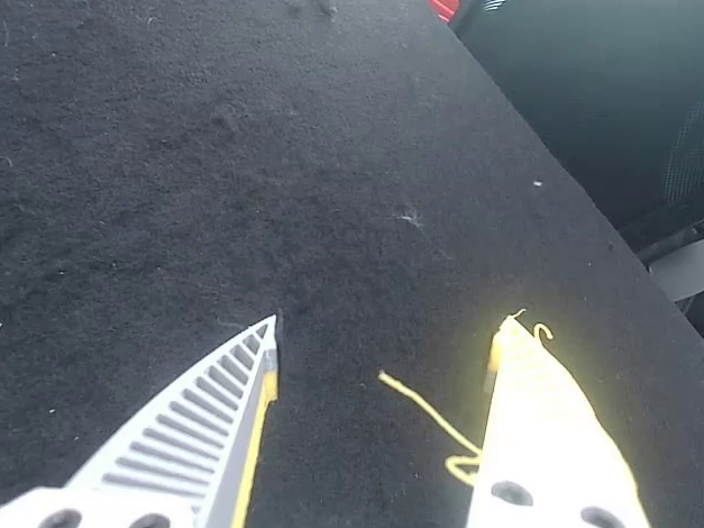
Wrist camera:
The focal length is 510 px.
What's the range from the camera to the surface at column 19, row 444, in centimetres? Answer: Looks like 15.5 cm.
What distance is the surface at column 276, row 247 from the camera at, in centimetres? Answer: Close to 24.0 cm.
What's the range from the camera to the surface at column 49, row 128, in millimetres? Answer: Roughly 214 mm.
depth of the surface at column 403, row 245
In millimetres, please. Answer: The camera is 284 mm from the surface at column 403, row 245.
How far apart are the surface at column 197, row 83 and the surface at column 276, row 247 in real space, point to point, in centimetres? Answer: I'd say 10.3 cm.
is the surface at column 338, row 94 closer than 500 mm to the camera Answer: Yes.
